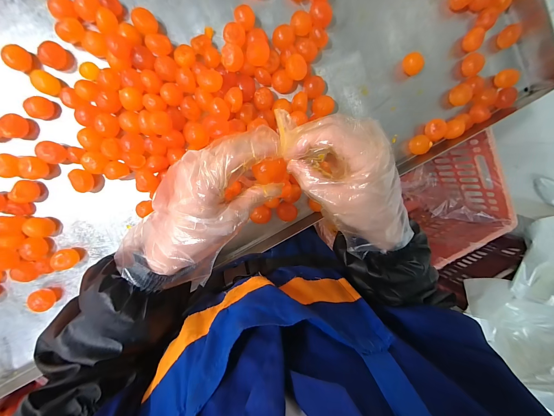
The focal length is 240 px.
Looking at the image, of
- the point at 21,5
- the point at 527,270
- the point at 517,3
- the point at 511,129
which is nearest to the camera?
the point at 21,5

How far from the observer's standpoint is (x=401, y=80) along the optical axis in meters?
0.396

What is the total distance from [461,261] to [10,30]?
114.7 centimetres

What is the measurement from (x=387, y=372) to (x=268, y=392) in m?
0.100

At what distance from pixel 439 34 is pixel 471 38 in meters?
0.046

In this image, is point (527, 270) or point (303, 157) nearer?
point (303, 157)

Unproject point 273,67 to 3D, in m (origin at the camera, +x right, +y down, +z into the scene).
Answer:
(-0.006, -0.205, 0.350)

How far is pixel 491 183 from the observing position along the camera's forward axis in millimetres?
595

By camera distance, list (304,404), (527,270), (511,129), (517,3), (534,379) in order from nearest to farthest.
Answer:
(304,404) → (517,3) → (534,379) → (527,270) → (511,129)

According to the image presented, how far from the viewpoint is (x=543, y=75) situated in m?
0.402

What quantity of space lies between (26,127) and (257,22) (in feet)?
1.180

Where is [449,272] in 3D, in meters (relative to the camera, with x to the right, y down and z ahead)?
(0.553, 0.206, 0.767)

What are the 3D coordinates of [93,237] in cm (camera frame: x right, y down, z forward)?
(-28.2, 4.6, 36.9)

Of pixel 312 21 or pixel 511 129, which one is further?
pixel 511 129

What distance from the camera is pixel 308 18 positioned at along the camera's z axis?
1.156 ft

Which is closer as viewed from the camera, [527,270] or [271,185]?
[271,185]

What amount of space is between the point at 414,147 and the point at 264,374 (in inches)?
15.60

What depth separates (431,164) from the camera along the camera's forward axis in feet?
2.416

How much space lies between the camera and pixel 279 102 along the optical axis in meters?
0.363

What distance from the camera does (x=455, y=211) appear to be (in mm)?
673

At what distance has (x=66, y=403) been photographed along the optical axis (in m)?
0.204

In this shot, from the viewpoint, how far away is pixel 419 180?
785 millimetres

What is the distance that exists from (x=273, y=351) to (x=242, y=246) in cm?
23.0
